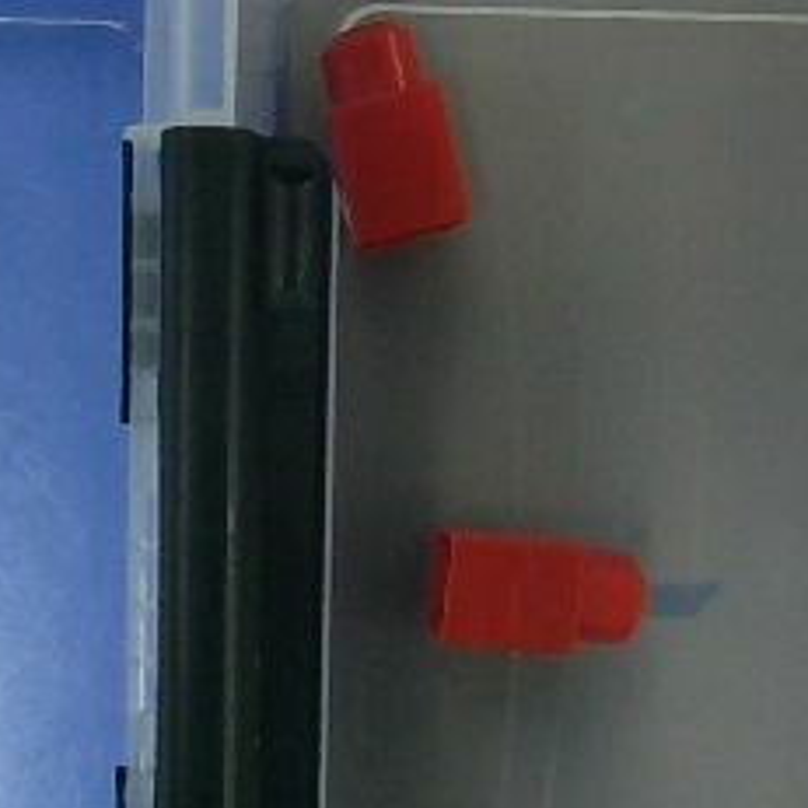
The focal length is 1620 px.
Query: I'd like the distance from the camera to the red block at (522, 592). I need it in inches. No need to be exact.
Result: ~18 inches
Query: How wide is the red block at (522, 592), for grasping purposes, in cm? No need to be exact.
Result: ~3 centimetres
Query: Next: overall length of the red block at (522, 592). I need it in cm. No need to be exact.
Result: ~6 centimetres
